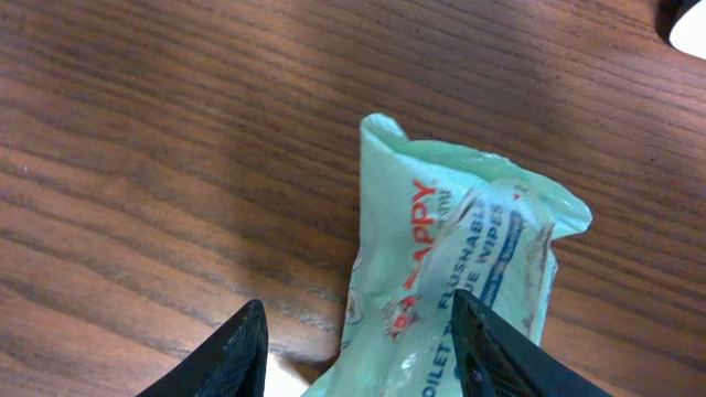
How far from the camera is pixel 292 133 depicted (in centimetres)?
13.3

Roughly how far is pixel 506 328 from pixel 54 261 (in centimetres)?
14.3

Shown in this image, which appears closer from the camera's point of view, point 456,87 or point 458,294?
point 458,294

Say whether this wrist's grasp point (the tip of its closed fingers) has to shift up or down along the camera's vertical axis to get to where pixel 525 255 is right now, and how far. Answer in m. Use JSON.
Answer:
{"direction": "up", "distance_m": 0.020}

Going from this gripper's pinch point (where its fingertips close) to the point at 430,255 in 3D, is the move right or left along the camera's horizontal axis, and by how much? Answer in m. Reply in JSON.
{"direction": "right", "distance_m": 0.021}

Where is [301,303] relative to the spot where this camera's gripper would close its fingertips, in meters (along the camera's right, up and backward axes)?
(-0.017, -0.004, -0.035)

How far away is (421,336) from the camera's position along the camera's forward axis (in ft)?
0.294

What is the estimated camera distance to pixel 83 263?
0.124 meters

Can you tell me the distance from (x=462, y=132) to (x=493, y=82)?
0.082ft

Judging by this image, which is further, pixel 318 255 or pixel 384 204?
pixel 318 255

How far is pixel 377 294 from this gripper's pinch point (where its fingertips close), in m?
0.012

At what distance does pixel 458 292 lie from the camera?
0.093 metres

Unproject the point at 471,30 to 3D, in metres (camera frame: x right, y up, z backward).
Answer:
(0.049, 0.067, -0.143)

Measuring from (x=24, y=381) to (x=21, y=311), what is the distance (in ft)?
0.075

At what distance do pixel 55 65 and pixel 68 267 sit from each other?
7.2cm

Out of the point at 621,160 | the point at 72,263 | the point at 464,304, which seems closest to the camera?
the point at 464,304

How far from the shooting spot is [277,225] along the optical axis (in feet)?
0.429

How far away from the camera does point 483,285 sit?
9.0cm

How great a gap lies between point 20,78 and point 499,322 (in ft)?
0.560

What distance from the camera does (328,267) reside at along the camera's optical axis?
13.1 cm

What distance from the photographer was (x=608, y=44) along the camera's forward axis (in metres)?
0.148

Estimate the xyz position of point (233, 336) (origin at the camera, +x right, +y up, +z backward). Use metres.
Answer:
(-0.024, -0.029, -0.073)

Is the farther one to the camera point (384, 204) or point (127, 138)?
point (127, 138)

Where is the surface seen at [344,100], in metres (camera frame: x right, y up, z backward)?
(-0.002, 0.037, -0.136)

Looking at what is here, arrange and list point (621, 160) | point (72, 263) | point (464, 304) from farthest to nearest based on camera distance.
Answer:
point (621, 160) > point (72, 263) > point (464, 304)

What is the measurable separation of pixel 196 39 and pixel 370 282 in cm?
10.9

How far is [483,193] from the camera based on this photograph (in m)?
0.096
